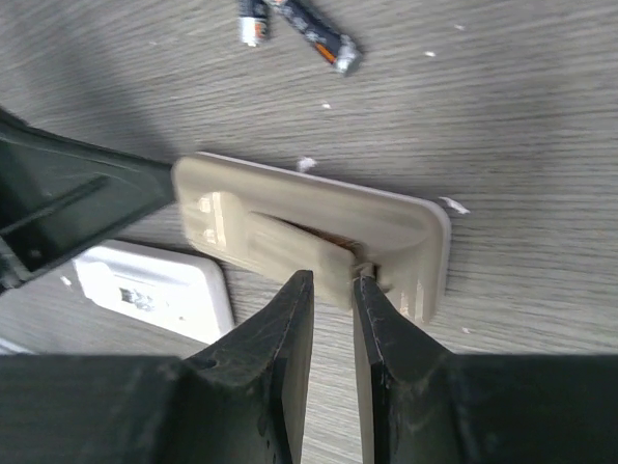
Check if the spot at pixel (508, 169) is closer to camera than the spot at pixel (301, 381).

No.

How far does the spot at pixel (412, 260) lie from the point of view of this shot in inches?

5.9

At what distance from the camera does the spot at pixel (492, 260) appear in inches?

6.1

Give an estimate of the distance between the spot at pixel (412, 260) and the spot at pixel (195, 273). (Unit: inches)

5.0

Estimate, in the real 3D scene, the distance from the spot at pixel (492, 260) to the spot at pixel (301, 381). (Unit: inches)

3.2

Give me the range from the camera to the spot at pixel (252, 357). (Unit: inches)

3.2

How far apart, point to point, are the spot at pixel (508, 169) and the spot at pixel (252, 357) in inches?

4.1

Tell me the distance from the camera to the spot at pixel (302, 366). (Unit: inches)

4.6

